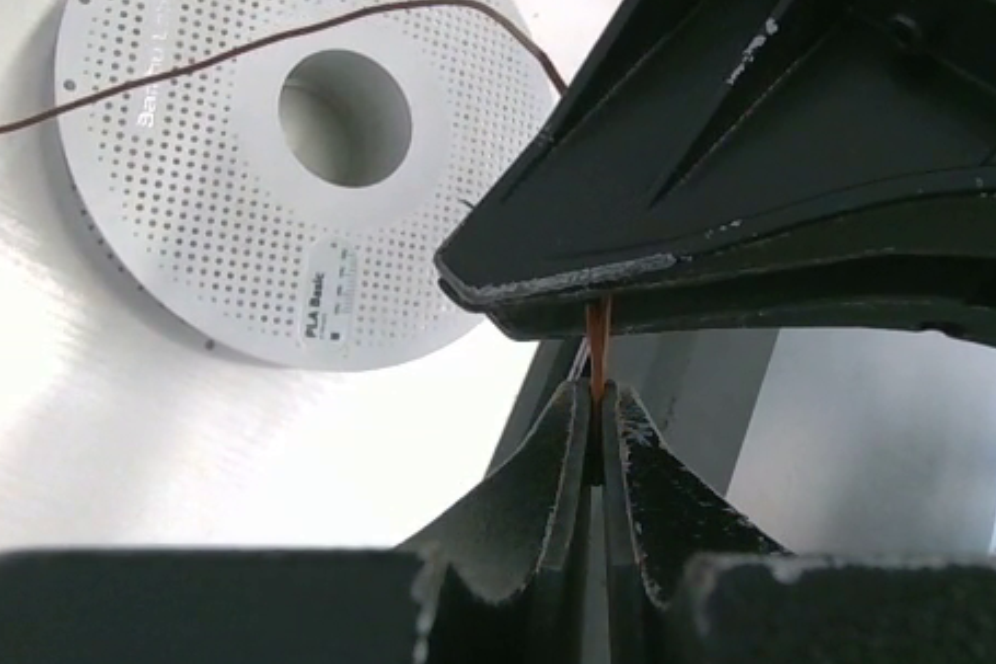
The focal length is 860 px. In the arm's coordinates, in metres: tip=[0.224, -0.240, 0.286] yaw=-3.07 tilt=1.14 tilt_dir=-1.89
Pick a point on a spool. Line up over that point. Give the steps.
Spool: at (281, 189)
Where the gripper would land: (189, 400)
Offset right in the picture ≈ 0.012 m
Offset up in the picture ≈ 0.078 m
Picture right, in the arm's axes = (cos(yaw), sin(yaw)) = (cos(-3.07), sin(-3.07)) = (-0.997, -0.072)
Picture up, in the arm's axes = (-sin(yaw), cos(yaw)) = (0.072, -0.997)
Move = offset right · picture right + offset up · picture up = 0.012 · (-0.997, -0.072) + 0.078 · (0.072, -0.997) = (-0.006, -0.079) m
New position = tip + move = (0.224, -0.240) + (-0.006, -0.079) = (0.218, -0.319) m
Distance to move = √((-0.006)² + (-0.079)²) = 0.079 m
Lined up before moving (within 0.02 m)? 0.079 ≥ 0.02, so no
